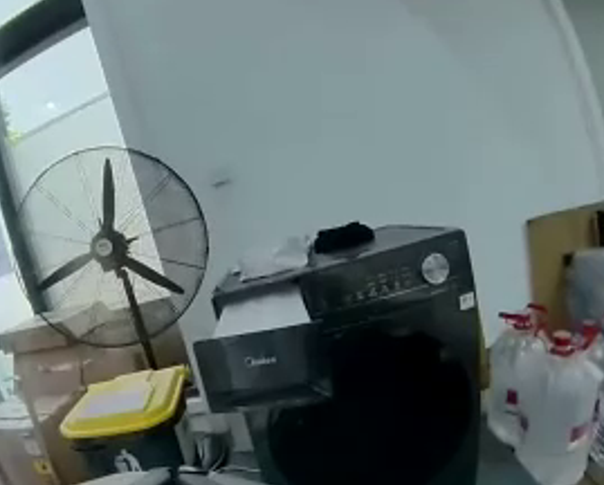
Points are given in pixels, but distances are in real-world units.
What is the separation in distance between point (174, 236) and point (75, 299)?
0.46m

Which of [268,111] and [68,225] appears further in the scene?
[268,111]

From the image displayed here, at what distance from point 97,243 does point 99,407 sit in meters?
0.59

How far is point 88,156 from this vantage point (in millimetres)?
1109

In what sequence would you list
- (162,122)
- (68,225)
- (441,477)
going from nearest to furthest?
(441,477), (68,225), (162,122)

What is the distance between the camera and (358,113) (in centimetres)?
151.9

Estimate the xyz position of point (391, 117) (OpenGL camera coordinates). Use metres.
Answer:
(0.402, 0.537, -1.535)

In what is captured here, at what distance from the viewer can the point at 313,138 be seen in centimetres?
150.2

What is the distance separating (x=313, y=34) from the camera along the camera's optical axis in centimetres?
149.1

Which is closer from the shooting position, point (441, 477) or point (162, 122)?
point (441, 477)

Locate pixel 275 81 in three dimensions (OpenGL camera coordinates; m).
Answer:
(-0.088, 0.704, -1.478)

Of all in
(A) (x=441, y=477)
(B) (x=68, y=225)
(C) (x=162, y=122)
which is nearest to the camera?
(A) (x=441, y=477)

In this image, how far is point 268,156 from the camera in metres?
1.49

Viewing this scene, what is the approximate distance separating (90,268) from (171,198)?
42.0cm

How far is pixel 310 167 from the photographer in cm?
150.4

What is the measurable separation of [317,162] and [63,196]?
1.05 meters

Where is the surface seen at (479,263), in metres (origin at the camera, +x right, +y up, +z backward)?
(0.812, -0.078, -1.587)

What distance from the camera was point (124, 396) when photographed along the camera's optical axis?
0.89m

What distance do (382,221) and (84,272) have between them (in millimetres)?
1257

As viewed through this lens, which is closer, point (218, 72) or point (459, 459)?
point (459, 459)

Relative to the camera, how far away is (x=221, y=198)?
1473mm

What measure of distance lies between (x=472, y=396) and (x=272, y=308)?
1.757 ft

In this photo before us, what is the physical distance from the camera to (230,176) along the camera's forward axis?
4.834 ft
